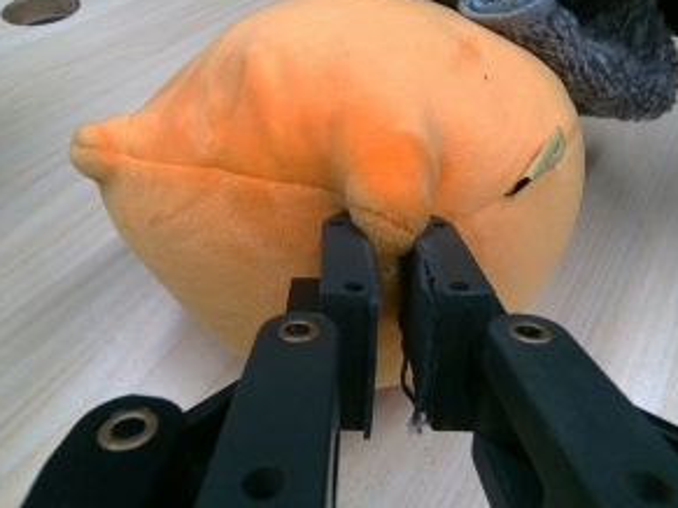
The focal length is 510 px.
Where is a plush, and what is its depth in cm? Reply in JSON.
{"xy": [359, 106], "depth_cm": 9.7}
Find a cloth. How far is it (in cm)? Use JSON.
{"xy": [609, 52], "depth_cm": 16.9}
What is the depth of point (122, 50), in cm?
30.8
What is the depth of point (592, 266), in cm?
20.9
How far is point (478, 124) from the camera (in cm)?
10.2
